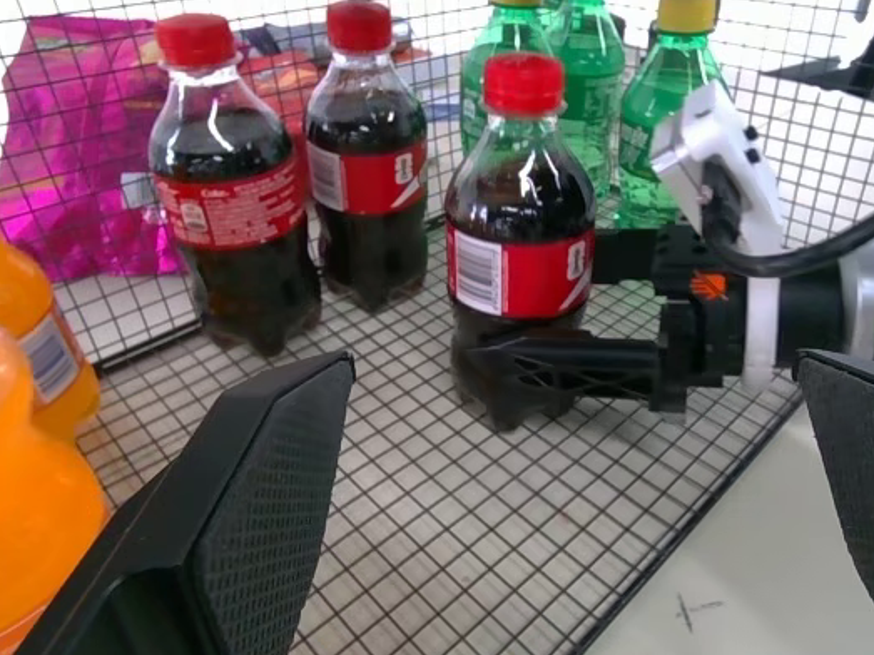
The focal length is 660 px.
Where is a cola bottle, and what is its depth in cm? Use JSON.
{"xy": [231, 179], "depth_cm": 27.7}
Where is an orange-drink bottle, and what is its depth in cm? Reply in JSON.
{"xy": [19, 304], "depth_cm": 24.4}
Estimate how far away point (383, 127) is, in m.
0.309
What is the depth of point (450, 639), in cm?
22.1
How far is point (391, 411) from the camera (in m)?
0.307
